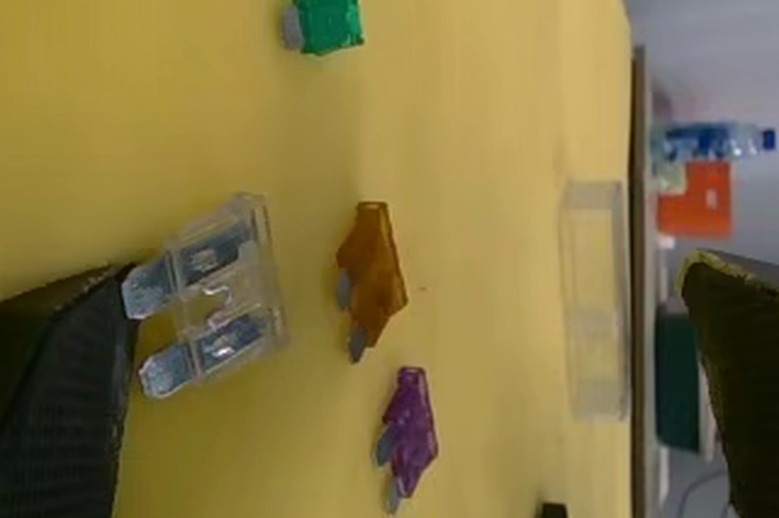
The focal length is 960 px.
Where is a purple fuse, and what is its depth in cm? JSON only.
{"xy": [407, 441], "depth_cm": 16.2}
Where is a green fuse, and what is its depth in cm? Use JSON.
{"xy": [322, 20], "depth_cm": 13.0}
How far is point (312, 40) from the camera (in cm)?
12.9
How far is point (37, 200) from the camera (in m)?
0.080
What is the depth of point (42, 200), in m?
0.081
